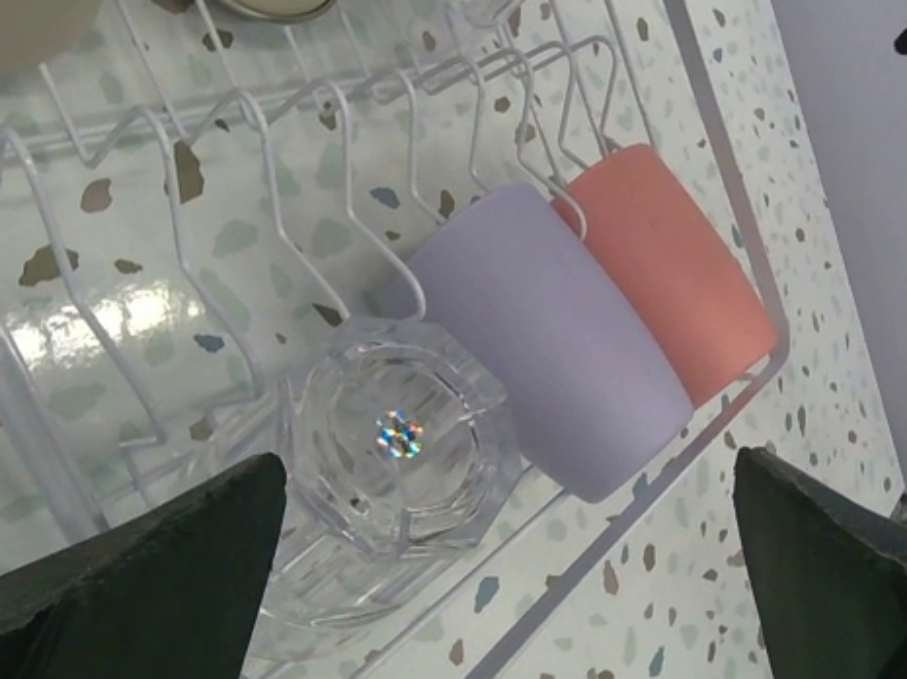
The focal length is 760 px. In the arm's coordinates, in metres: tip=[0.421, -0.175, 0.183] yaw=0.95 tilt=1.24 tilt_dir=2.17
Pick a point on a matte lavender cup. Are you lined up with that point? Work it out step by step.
Matte lavender cup: pixel (515, 289)
Spot straight below the gripper: (370, 473)
Error right in the picture ≈ 0.068 m
Error up in the picture ≈ 0.066 m
Picture right, in the arm's axes = (cos(yaw), sin(yaw)) = (cos(0.95), sin(0.95)) = (0.582, 0.813)
Picture up, in the arm's axes = (-sin(yaw), cos(yaw)) = (-0.813, 0.582)
Move = error right × picture right + error up × picture up = 0.068 × (0.582, 0.813) + 0.066 × (-0.813, 0.582) = (-0.014, 0.094) m
New position = tip + move = (0.421, -0.175) + (-0.014, 0.094) = (0.407, -0.081) m
Length of the move = √((-0.014)² + 0.094²) = 0.095 m
Lined up (within 0.02 m)? 0.095 ≥ 0.02, so no
